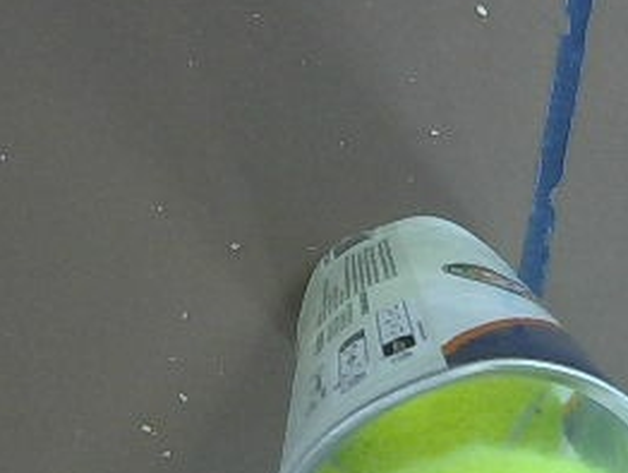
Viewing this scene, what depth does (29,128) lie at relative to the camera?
0.38 m

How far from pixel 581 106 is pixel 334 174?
0.09m

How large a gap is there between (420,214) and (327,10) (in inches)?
3.03

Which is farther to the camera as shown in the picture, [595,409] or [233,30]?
[233,30]

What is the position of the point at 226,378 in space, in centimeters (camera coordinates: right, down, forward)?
(-3.0, 4.9, 39.5)

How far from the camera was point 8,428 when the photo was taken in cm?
39.9

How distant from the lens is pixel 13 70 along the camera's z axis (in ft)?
1.25

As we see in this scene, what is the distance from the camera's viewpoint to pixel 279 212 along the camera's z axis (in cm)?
38.6

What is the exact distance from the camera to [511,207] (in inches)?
15.13

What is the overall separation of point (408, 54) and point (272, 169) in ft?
0.20

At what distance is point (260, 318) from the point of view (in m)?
0.39

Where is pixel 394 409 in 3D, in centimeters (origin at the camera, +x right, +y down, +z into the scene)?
(1.4, 2.9, 18.8)

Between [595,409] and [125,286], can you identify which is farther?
[125,286]

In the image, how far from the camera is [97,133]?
15.07 inches

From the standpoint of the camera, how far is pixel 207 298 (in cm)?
39.1

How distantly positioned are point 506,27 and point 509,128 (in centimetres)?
3.5

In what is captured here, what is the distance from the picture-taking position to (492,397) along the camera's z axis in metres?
0.19

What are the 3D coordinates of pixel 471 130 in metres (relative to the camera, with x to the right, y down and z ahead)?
(0.054, -0.036, 0.380)

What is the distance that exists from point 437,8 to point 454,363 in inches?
8.24

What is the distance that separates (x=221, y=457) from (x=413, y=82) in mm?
146

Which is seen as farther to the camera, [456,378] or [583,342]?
[583,342]
